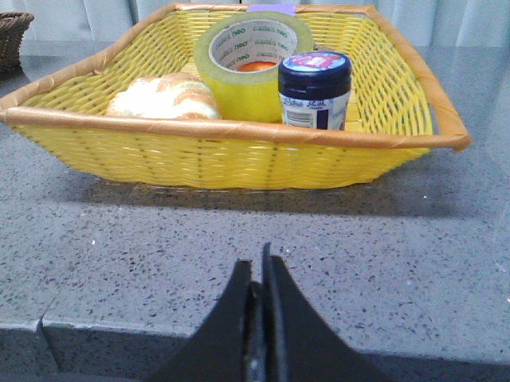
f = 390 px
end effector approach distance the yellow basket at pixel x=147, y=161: 14.3 cm
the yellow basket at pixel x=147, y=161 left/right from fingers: left: 7.1 cm
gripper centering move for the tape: left: 1.5 cm; up: 6.6 cm
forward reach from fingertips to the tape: 32.6 cm
